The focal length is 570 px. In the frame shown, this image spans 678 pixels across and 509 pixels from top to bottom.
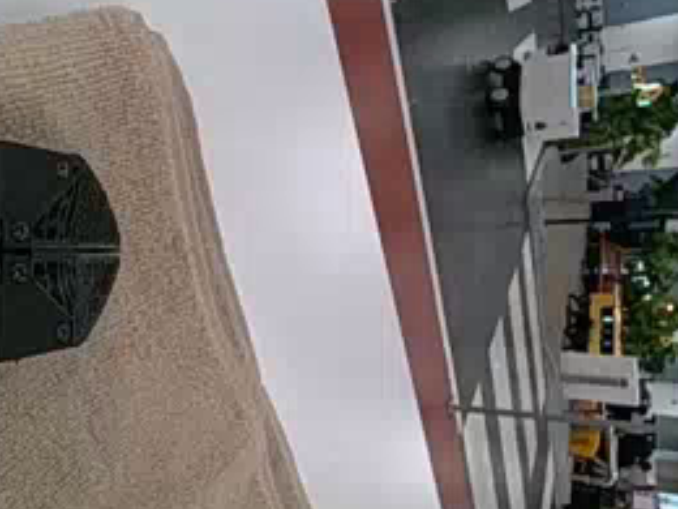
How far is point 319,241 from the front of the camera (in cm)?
39.6

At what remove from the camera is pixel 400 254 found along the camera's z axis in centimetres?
290.3

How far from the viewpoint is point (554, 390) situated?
23.871 feet

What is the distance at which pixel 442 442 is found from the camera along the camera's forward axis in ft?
11.34

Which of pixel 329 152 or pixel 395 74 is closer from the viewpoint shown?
pixel 329 152

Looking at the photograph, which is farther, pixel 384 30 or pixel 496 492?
pixel 496 492

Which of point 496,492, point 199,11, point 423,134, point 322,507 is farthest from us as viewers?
point 496,492

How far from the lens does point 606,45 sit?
1259.1 cm

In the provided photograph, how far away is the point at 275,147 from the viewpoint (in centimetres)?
35.1

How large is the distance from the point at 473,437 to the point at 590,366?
366.7cm

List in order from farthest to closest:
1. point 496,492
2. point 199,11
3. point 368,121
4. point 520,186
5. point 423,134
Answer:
point 520,186
point 496,492
point 423,134
point 368,121
point 199,11

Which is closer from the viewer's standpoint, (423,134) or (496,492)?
(423,134)

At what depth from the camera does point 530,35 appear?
7069 mm

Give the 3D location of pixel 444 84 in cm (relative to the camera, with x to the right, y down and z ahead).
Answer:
(67.5, -109.4, 367.0)

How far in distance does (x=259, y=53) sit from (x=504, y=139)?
5032 mm

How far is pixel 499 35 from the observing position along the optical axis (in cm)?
534.7

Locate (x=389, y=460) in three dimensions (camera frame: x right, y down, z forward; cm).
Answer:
(4.4, 18.0, 49.6)

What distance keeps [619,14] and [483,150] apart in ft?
33.30

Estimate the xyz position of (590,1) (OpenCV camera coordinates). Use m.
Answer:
(5.461, -5.519, 12.488)

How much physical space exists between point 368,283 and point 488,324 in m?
4.32

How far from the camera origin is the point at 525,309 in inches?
234.89

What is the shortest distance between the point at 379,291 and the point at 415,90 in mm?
2884

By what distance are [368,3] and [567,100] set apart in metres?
2.62
